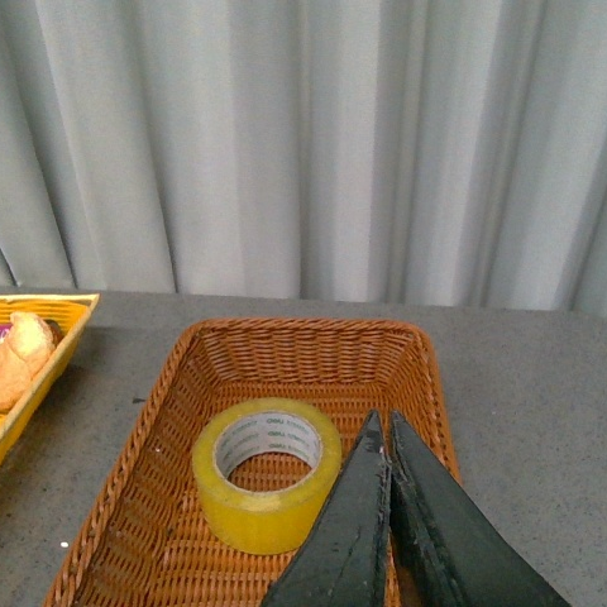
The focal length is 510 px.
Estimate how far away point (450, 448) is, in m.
0.379
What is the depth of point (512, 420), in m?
0.495
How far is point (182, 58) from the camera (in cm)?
54.2
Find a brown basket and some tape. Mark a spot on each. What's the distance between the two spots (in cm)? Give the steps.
Brown basket: pixel (144, 549), depth: about 34.7 cm
Tape: pixel (254, 521), depth: about 33.5 cm
Offset across the image: about 8.2 cm
Depth offset = 34.7 - 33.5 = 1.2 cm
Total distance = sqrt(offset across the image^2 + depth offset^2) = sqrt(8.2^2 + 1.2^2) = 8.3 cm
